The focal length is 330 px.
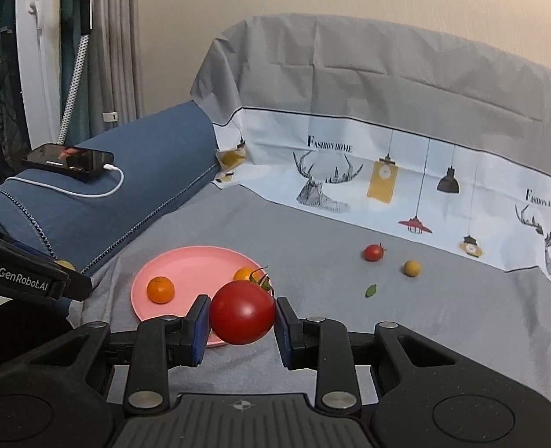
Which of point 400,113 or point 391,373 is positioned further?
point 400,113

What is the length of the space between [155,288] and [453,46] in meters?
0.844

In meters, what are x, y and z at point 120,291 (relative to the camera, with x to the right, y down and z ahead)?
(-0.218, 0.097, 0.424)

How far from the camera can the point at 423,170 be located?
74.6cm

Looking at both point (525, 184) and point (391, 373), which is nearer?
point (391, 373)

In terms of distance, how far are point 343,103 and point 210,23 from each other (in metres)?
0.549

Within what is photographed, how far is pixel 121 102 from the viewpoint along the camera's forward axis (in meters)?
1.021

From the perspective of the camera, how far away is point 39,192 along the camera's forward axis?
14.81 inches

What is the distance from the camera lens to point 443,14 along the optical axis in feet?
2.249

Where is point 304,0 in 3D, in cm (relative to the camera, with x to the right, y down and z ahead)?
(10.0, -65.0, 80.0)

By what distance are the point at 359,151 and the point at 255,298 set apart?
70.7cm

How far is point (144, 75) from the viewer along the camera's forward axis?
1104 millimetres

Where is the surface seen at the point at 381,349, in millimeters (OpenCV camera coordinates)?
(30, 35, 85)

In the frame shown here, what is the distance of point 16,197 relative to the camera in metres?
0.351

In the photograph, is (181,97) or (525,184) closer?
(525,184)

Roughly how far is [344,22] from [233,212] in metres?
0.558

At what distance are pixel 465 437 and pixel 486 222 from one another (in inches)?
31.09

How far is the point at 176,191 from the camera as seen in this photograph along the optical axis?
2.134 ft

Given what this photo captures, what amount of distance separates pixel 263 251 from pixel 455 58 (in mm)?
665

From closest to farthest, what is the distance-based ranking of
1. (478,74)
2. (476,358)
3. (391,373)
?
(391,373) < (476,358) < (478,74)

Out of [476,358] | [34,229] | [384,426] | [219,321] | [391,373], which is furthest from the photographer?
[476,358]

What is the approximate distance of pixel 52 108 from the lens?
3.178ft

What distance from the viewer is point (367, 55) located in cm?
70.9
